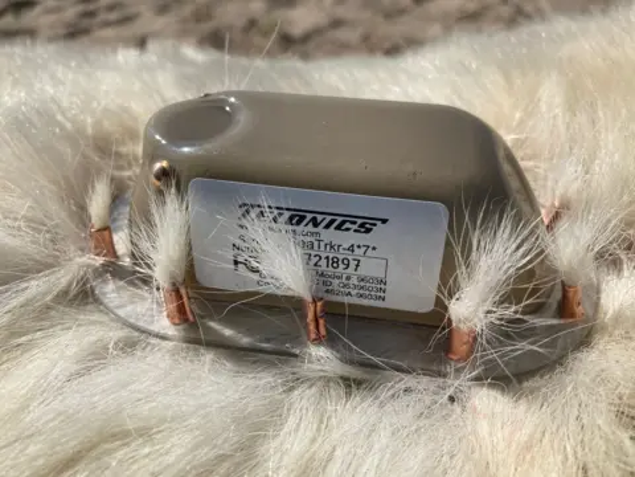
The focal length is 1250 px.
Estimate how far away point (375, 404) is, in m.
0.268
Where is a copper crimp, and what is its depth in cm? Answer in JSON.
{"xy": [461, 343], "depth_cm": 26.9}
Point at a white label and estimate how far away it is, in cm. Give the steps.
Pixel: (322, 240)
Edge pixels: (192, 221), (441, 259)
Size in the image = √((441 - 192)² + (259 - 221)²) = 252 px
True size ≈ 5.3 cm
Depth = focal length × true size / size in the image = 1250 × 5.3 / 252 = 26.3 cm
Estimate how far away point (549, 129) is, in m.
0.329
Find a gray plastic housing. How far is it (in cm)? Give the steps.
Pixel: (348, 167)
Edge pixels: (146, 127), (535, 203)
Size in the image = √((535 - 146)² + (203 - 127)²) = 396 px
True size ≈ 8.3 cm
Depth = focal length × true size / size in the image = 1250 × 8.3 / 396 = 26.2 cm
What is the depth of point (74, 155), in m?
0.320
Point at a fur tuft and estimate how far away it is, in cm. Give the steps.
Pixel: (491, 269)
Edge pixels: (465, 329), (515, 213)
Size in the image = √((515 - 465)² + (329 - 213)²) = 126 px
True size ≈ 2.6 cm
Depth = focal length × true size / size in the image = 1250 × 2.6 / 126 = 25.8 cm
